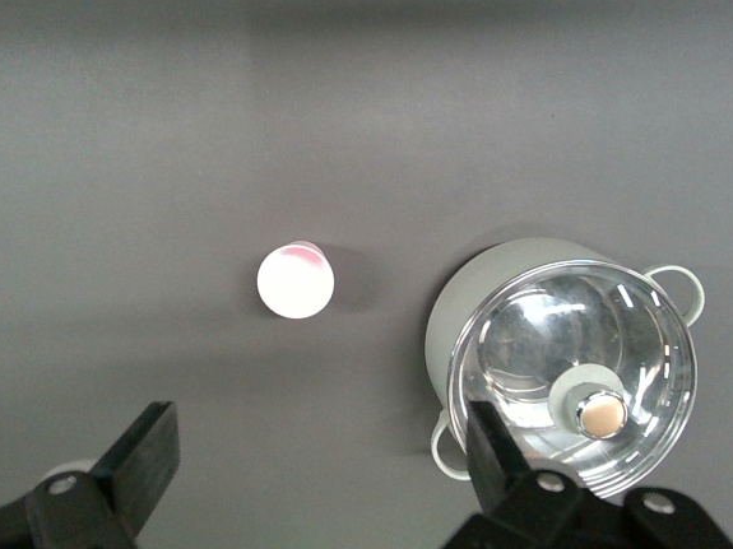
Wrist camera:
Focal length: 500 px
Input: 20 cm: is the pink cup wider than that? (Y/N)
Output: N
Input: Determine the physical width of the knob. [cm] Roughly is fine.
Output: Approx. 4 cm
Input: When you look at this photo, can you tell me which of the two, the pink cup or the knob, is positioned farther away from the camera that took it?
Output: The pink cup
